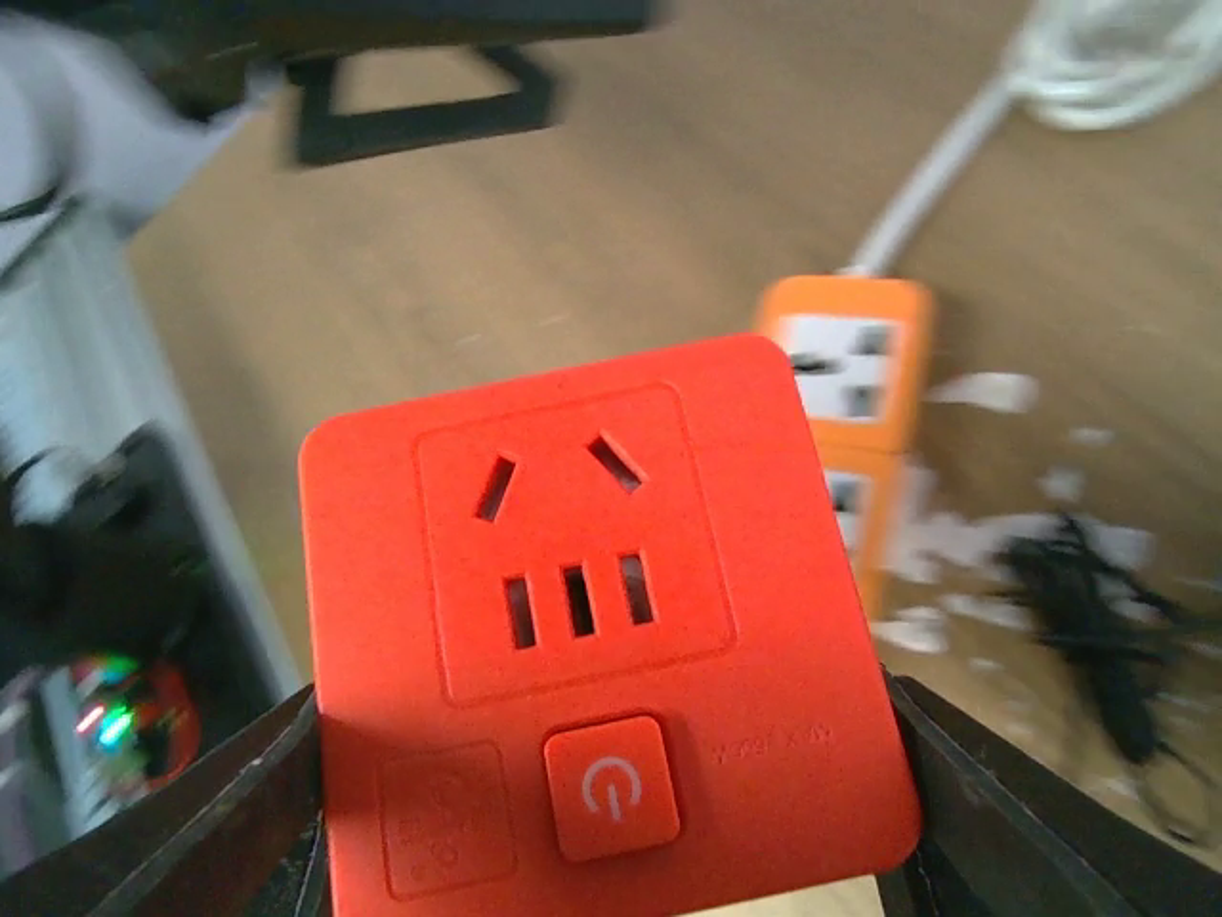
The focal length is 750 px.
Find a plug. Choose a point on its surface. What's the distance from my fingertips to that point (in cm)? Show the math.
Where the fingertips would meet: at (617, 718), depth ≈ 9.6 cm
Plug: at (596, 702), depth ≈ 7.7 cm
Forward = object depth - fingertip depth = 7.7 - 9.6 = -1.9 cm
Right of the fingertips ≈ -0.2 cm
Down from the fingertips ≈ -0.8 cm
Straight-line distance = √(forward² + right² + down²) = √((-1.9)² + (-0.2)² + (-0.8)²) = 2.1 cm
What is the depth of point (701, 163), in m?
0.309
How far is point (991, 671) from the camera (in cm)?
21.6
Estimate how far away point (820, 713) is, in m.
0.076
